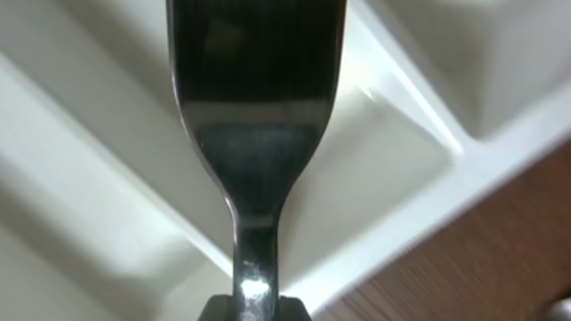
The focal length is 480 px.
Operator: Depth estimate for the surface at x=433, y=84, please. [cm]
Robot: About 17.8 cm.
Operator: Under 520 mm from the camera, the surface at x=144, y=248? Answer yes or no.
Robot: yes
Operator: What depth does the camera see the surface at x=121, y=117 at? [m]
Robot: Roughly 0.192 m.
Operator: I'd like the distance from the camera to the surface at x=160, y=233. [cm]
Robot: The depth is 24.2 cm.
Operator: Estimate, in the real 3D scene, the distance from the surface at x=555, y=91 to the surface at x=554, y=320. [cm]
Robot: Estimated: 16.6 cm.
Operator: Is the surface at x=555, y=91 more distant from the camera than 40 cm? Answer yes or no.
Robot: no
